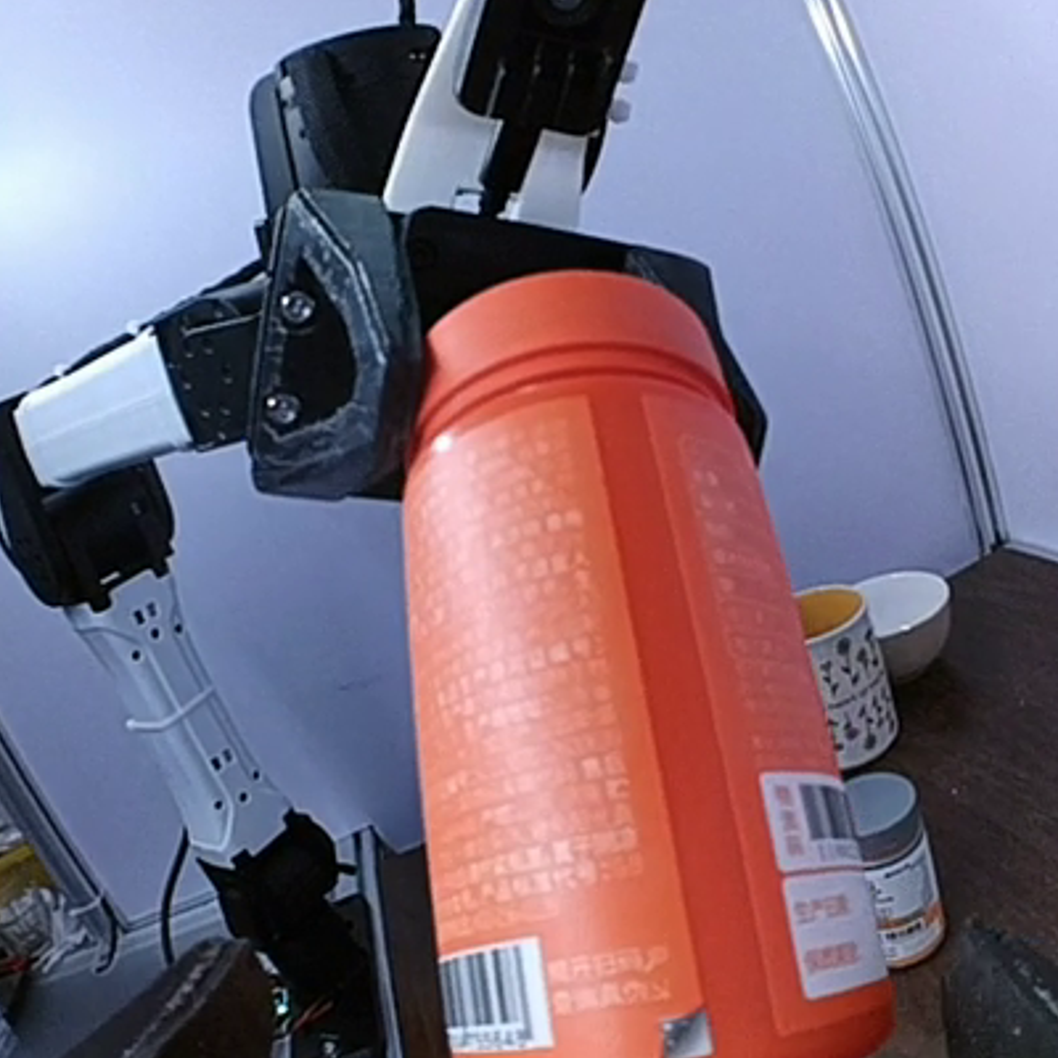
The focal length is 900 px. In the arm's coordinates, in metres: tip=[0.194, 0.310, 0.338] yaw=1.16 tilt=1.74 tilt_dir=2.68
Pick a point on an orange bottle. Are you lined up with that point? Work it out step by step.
Orange bottle: at (659, 942)
Where the gripper would land if it went straight down: (606, 994)
Gap right in the image ≈ 0.009 m
Gap up in the image ≈ -0.009 m (as if seen from straight overhead; perspective puts the point's pixel above the landing spot)
Image right, in the arm's axes = (cos(yaw), sin(yaw)) = (cos(1.16), sin(1.16)) = (0.399, 0.917)
Image up, in the arm's axes = (-sin(yaw), cos(yaw)) = (-0.917, 0.399)
Move = gap right × image right + gap up × image up = 0.009 × (0.399, 0.917) + (-0.009) × (-0.917, 0.399) = (0.012, 0.005) m
New position = tip + move = (0.194, 0.310) + (0.012, 0.005) = (0.206, 0.315) m
Length of the move = √(0.012² + 0.005²) = 0.013 m
Lined up (within 0.02 m)? 0.013 < 0.02, so yes
